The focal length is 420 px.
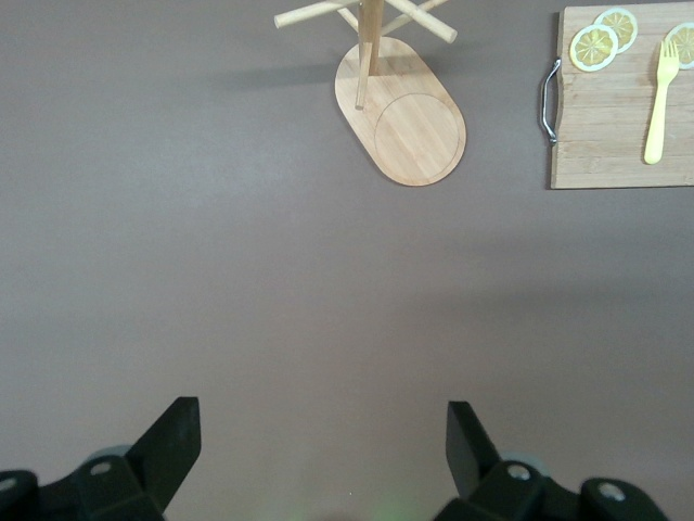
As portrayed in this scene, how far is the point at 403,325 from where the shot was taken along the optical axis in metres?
0.646

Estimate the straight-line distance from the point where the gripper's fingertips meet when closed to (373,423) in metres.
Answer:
0.546

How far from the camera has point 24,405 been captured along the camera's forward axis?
68.2 centimetres

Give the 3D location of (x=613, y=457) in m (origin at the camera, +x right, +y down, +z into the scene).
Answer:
(0.424, 0.311, 0.672)

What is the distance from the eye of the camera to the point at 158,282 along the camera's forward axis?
0.644m

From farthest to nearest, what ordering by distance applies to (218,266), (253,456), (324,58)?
(253,456) > (218,266) > (324,58)

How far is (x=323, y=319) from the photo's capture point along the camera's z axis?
64.8cm

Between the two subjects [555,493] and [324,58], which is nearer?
[555,493]

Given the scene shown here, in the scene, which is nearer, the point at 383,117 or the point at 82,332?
the point at 383,117

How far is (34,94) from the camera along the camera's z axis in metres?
0.604

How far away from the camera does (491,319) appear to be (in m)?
0.641

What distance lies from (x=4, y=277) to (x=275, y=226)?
17.09 inches

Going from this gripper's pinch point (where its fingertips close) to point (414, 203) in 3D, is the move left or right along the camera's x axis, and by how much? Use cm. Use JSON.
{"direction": "right", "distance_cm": 10.5}

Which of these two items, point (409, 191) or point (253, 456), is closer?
point (409, 191)

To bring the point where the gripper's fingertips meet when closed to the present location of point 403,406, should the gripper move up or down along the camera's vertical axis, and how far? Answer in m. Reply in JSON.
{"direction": "down", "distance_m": 0.163}

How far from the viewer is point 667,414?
659 millimetres

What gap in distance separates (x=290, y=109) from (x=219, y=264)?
251 millimetres

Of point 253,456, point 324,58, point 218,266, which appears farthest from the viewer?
point 253,456

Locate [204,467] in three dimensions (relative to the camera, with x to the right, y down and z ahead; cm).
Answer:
(-24.2, 33.6, 69.3)

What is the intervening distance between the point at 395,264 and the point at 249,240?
8.68 inches

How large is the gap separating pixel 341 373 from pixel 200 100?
1.503 ft

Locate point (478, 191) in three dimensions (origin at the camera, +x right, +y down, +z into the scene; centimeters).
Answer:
(18.7, -10.7, 61.2)

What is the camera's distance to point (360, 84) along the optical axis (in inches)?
18.05

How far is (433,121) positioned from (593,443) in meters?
0.566

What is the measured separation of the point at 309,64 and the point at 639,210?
52.2 cm

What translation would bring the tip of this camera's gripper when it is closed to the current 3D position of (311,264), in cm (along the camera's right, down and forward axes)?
(-4.8, -6.3, 47.0)

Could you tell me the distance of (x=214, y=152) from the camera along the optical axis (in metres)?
0.611
